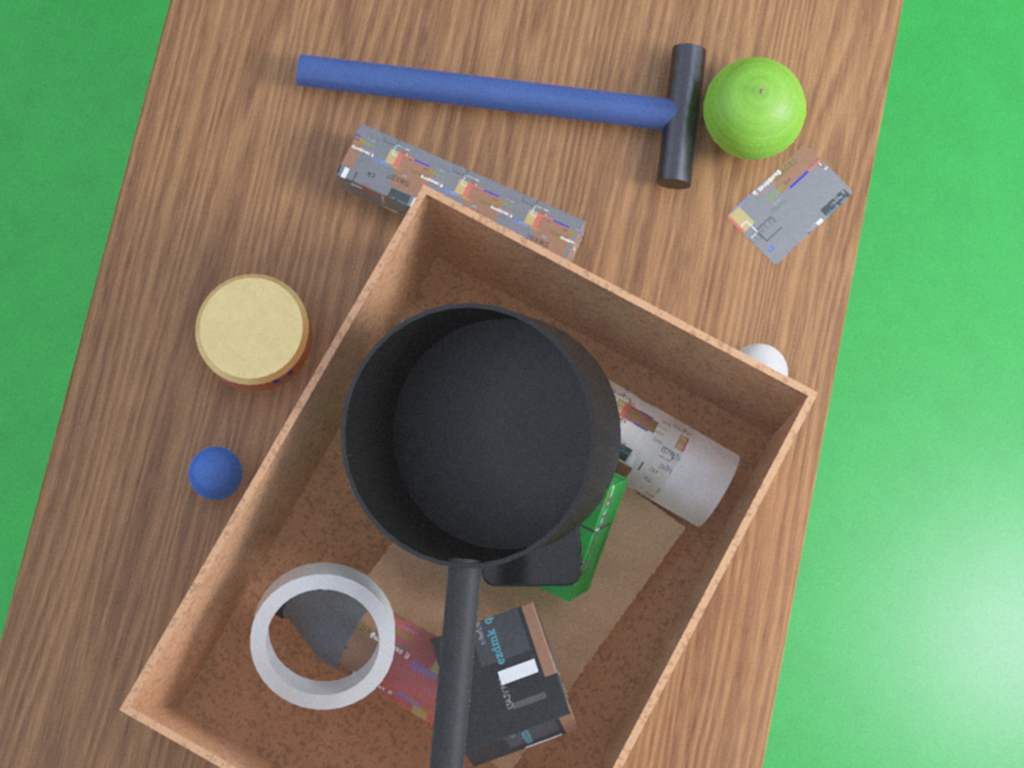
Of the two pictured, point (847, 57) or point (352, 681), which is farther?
point (847, 57)

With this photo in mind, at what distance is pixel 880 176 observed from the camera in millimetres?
2284

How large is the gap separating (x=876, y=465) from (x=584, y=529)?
3.498 ft

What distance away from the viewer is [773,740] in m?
2.15

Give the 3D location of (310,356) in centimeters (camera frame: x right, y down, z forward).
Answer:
(-15.4, -2.1, 135.4)

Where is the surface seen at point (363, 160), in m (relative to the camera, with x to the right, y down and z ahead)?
(-0.113, -0.169, 1.344)

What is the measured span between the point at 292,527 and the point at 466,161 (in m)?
0.31

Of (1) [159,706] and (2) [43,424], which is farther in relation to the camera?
(2) [43,424]

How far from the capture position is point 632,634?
4.302ft

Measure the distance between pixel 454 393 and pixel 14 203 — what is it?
1234mm

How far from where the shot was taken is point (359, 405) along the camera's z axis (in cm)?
117.2

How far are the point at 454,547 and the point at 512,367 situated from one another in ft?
0.43

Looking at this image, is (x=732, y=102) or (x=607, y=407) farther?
(x=732, y=102)

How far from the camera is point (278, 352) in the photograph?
131.9 cm

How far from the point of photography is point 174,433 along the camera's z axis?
1.34m

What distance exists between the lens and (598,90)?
137.3cm

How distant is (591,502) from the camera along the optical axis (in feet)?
3.82

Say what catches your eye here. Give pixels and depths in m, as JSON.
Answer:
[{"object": "can", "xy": [254, 332], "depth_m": 1.322}, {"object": "ball", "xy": [215, 473], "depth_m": 1.298}]
